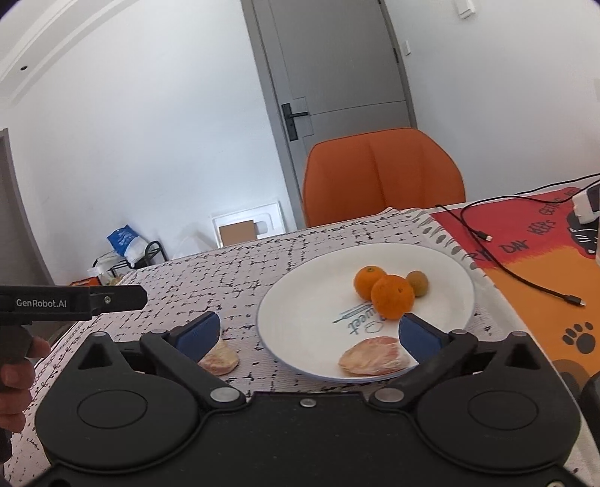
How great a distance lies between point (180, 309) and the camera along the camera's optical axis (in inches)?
14.30

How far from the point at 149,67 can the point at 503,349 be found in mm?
2141

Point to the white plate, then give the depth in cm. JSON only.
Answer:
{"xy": [300, 300], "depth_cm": 30.2}

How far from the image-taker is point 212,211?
1.785 meters

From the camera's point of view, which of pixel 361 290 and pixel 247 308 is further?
pixel 247 308

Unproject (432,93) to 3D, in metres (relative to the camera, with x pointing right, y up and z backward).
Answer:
(0.648, 0.800, -1.193)

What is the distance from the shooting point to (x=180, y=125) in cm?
156.0

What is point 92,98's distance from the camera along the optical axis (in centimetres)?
140.8

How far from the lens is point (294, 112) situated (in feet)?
5.062

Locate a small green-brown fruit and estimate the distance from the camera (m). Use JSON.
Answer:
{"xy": [417, 283], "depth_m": 0.264}

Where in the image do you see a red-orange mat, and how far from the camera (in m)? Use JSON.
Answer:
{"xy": [525, 240], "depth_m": 0.328}

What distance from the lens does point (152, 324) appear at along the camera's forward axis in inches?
13.37

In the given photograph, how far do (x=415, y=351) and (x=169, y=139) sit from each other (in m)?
1.929

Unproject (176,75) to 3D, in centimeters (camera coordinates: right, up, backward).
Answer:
(-85.7, 112.0, -142.0)

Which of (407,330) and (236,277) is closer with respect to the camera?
(407,330)

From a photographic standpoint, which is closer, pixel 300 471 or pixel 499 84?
pixel 300 471

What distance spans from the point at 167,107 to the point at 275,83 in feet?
2.394

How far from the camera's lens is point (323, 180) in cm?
73.9

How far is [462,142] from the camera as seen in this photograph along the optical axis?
3.523ft

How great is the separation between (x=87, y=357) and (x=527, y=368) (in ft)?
0.445
